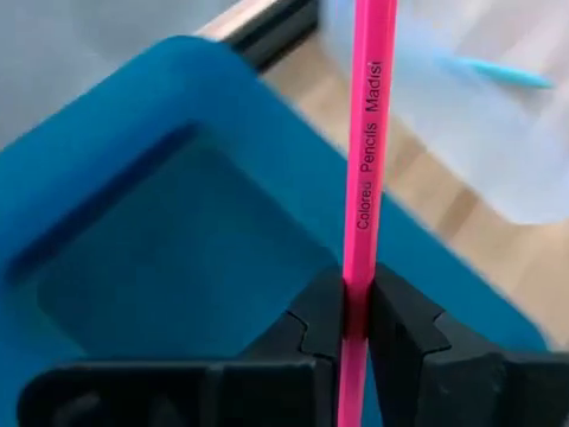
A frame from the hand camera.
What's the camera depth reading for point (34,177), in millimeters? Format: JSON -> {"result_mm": 141}
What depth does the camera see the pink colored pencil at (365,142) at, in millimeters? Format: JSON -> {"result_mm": 76}
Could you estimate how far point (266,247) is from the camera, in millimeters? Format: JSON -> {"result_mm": 191}
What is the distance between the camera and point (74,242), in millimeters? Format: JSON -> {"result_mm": 183}
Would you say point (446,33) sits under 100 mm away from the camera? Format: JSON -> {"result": false}
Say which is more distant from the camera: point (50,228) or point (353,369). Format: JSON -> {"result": "point (50,228)"}
